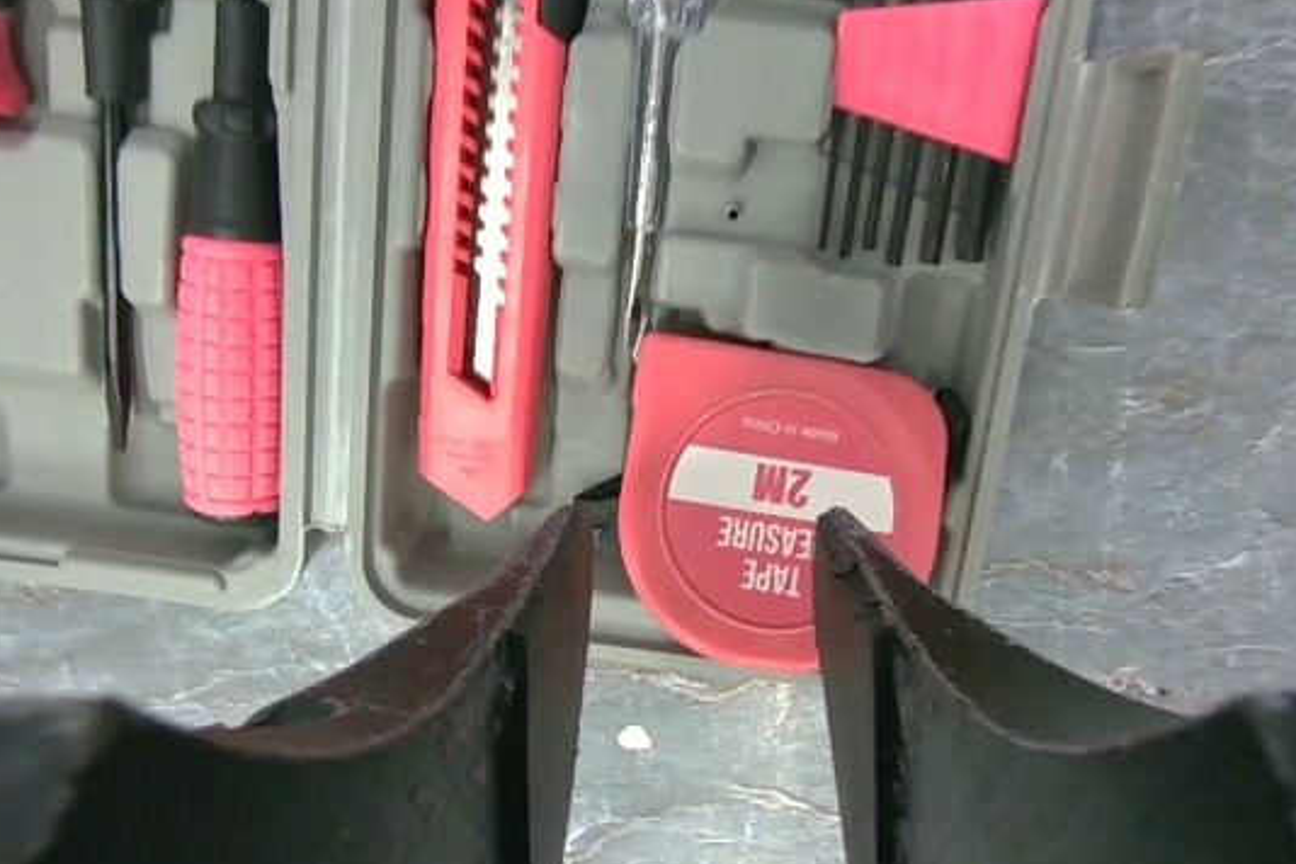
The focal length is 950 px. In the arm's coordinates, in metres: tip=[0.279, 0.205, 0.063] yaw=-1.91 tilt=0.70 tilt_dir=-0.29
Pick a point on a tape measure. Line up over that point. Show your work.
Tape measure: at (753, 440)
Going straight down, the gripper lands at: (706, 492)
Offset right in the image ≈ 0.009 m
Offset up in the image ≈ 0.008 m
Image right, in the arm's axes = (cos(yaw), sin(yaw)) = (cos(-1.91), sin(-1.91)) = (-0.333, -0.943)
Image up, in the arm's axes = (-sin(yaw), cos(yaw)) = (0.943, -0.333)
Move = offset right · image right + offset up · image up = 0.009 · (-0.333, -0.943) + 0.008 · (0.943, -0.333) = (0.005, -0.011) m
New position = tip + move = (0.279, 0.205) + (0.005, -0.011) = (0.284, 0.194) m
Length of the move = √(0.005² + (-0.011)²) = 0.012 m
Already lined up (within 0.02 m)? 0.012 < 0.02, so yes
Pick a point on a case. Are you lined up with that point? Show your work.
Case: at (42, 506)
Going straight down, the gripper lands at: (706, 492)
Offset right in the image ≈ -0.138 m
Offset up in the image ≈ -0.007 m
Image right, in the arm's axes = (cos(yaw), sin(yaw)) = (cos(-1.91), sin(-1.91)) = (-0.333, -0.943)
Image up, in the arm's axes = (-sin(yaw), cos(yaw)) = (0.943, -0.333)
Move = offset right · image right + offset up · image up = -0.138 · (-0.333, -0.943) + (-0.007) · (0.943, -0.333) = (0.039, 0.132) m
New position = tip + move = (0.279, 0.205) + (0.039, 0.132) = (0.318, 0.337) m
Length of the move = √(0.039² + 0.132²) = 0.138 m
Lined up (within 0.02 m)? 0.138 ≥ 0.02, so no
